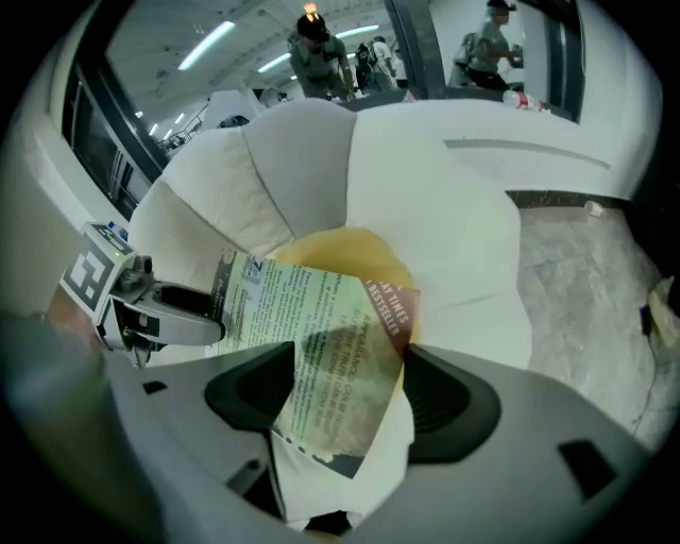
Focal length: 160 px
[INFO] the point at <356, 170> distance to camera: 28.2 cm.
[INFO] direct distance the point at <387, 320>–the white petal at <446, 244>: 18.7 cm.
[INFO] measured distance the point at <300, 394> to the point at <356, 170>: 34.1 cm.
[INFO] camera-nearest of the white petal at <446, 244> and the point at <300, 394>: The point at <300, 394>.
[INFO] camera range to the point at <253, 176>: 28.7 cm.
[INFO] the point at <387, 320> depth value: 9.0 cm.
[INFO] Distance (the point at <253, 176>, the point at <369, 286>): 35.3 cm.
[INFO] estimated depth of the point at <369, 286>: 9.6 cm.
